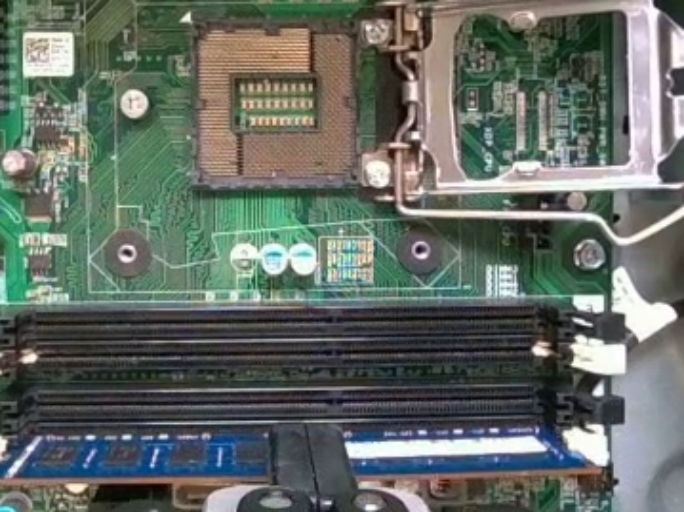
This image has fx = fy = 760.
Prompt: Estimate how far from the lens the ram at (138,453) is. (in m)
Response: 0.178 metres

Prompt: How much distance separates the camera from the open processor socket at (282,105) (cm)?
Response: 19.0 centimetres

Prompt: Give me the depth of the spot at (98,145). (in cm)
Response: 18.5 centimetres

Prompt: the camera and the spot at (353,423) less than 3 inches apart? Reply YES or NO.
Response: NO

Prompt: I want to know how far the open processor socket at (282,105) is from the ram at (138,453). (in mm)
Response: 93 millimetres

